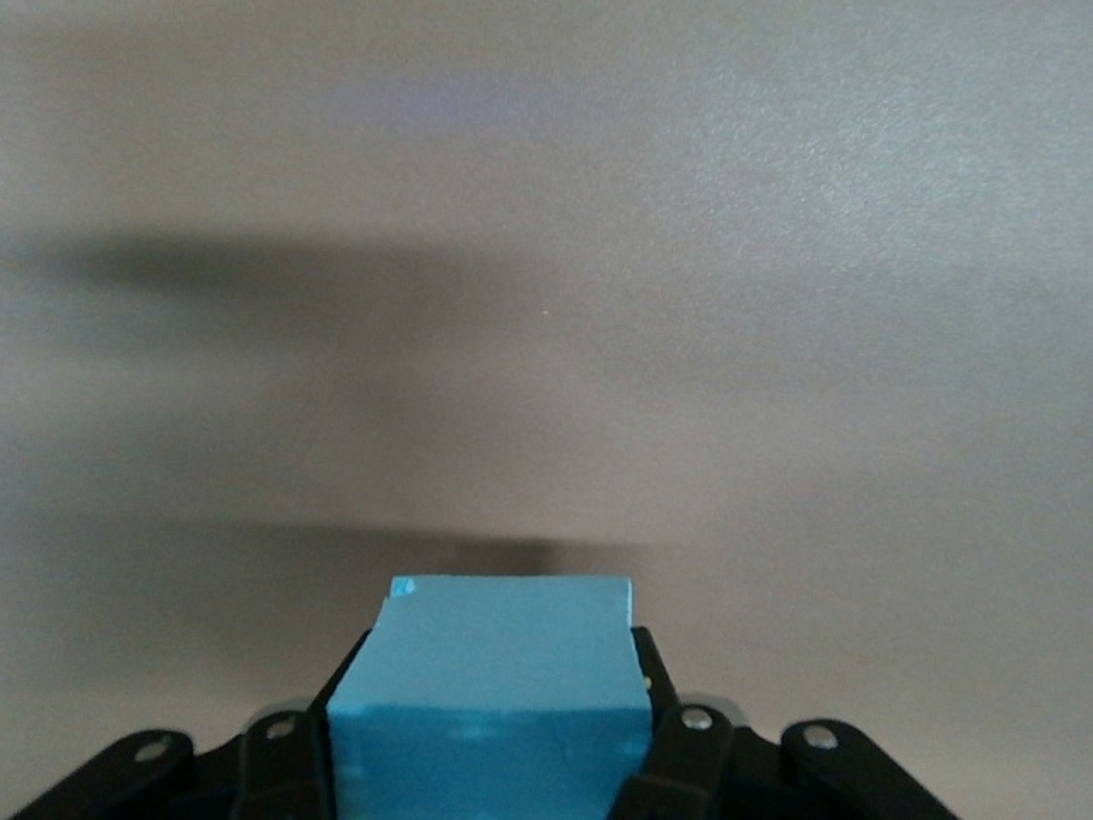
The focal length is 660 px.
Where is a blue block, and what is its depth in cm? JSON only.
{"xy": [490, 701], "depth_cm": 11.8}
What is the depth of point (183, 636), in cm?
21.0
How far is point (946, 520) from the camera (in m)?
0.195
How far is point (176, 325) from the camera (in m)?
0.184
